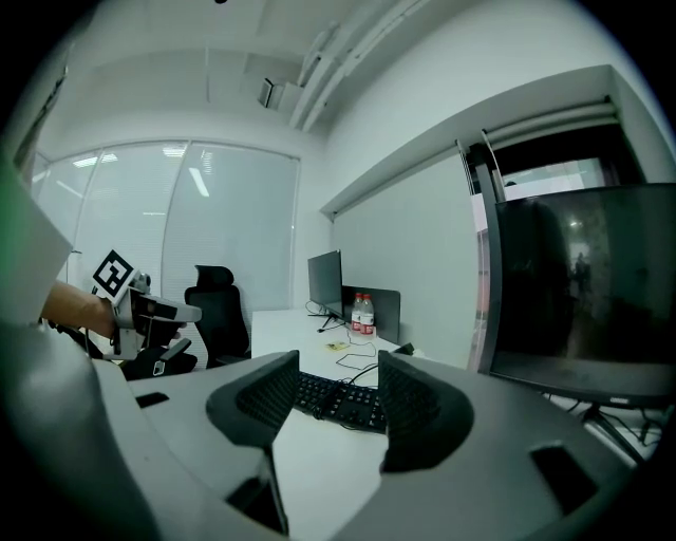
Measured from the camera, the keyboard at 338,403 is 11.7 in away.
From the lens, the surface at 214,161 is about 41.2 in away.
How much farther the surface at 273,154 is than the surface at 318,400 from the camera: 40.3 in.
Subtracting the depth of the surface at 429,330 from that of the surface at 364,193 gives 19.0 in.
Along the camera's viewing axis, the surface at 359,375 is 16.8 in out.
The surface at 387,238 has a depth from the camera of 38.6 in.
